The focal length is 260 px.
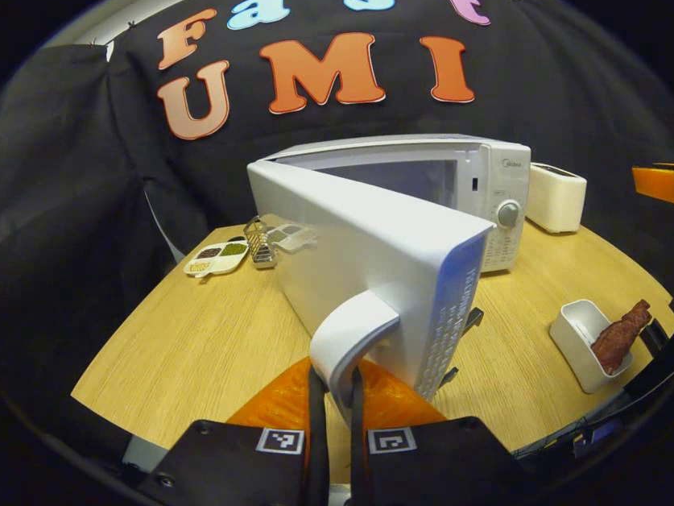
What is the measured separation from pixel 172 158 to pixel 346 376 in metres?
1.054

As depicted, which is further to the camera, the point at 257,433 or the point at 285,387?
the point at 285,387

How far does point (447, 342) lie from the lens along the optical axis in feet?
0.371

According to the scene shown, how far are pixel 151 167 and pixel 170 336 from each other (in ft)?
2.767

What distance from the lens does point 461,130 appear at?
681 mm

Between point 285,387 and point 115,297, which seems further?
point 115,297

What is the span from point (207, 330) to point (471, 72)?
1062 mm

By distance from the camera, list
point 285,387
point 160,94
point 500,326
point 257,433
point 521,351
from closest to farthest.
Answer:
1. point 257,433
2. point 285,387
3. point 521,351
4. point 500,326
5. point 160,94

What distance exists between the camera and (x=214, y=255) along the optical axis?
609 millimetres

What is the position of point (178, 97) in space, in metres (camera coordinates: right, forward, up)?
(-0.556, 0.618, 0.619)

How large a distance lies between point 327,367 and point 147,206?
1.109 m

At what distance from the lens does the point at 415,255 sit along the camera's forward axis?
88 millimetres

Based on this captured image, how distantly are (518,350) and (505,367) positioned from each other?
3.7 centimetres

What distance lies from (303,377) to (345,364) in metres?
0.029

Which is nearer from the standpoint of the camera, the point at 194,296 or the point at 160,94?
the point at 194,296

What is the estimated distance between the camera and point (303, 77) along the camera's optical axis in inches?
23.82

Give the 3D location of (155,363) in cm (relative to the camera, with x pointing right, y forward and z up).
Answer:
(-28.6, 29.9, -20.3)

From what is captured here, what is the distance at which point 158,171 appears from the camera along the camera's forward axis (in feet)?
2.690

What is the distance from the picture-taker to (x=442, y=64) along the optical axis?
0.546 metres

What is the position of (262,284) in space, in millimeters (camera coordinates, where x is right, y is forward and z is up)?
(-147, 494, -71)

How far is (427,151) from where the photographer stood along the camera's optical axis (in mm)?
320

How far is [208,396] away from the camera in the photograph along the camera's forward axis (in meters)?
0.254

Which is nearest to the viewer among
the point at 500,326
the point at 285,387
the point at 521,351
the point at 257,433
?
the point at 257,433
